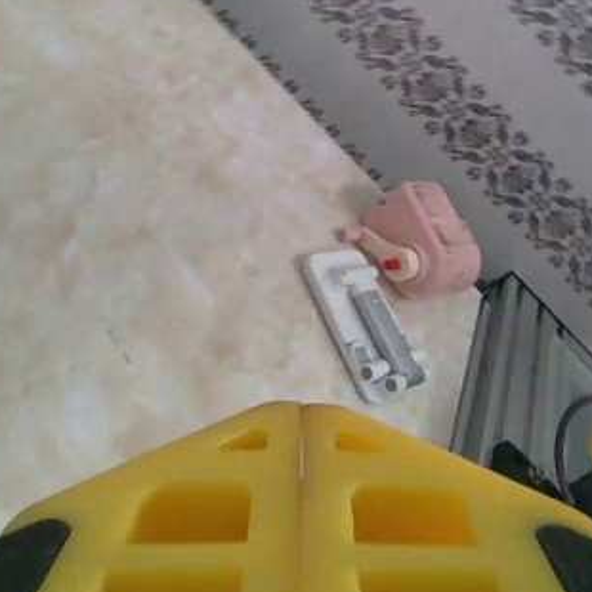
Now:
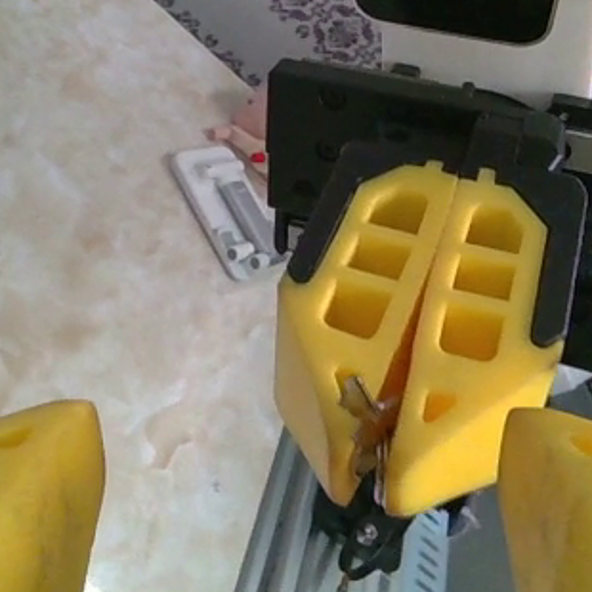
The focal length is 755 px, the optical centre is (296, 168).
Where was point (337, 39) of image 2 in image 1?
[468, 138]
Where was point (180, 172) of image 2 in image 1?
[312, 277]
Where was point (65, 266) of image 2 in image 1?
[197, 380]
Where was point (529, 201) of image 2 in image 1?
moved
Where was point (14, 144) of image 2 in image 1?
[149, 238]
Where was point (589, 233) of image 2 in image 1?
moved
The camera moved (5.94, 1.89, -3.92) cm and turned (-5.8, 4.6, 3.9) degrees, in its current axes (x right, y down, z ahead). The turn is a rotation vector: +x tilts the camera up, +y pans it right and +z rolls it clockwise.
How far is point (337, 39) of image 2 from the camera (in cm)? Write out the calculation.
In image 1: (468, 138)
Lens distortion: small
Corrected for the turn = (468, 138) rotated by (5.8, -4.6, -3.9) degrees = (402, 52)
Disparity in x = 402 - 337 = 65 px
Pixels from centre = 402 - 296 = 106 px
Depth = (focal length * move right - pixels from centre * move ahead) / disparity = (755 * 5.94 - 106 * (-3.92)) / 65 = (4484.7 - (-415.52)) / 65 = 4900.22 / 65 = 75.4 cm
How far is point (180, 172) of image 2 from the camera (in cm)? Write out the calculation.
In image 1: (312, 277)
Lens distortion: small
Corrected for the turn = (312, 277) rotated by (5.8, -4.6, -3.9) degrees = (256, 201)
Disparity in x = 256 - 180 = 76 px
Pixels from centre = 256 - 296 = -40 px
Depth = (focal length * move right - pixels from centre * move ahead) / disparity = (755 * 5.94 - (-40) * (-3.92)) / 76 = (4484.7 - 156.8) / 76 = 4327.9 / 76 = 56.9 cm
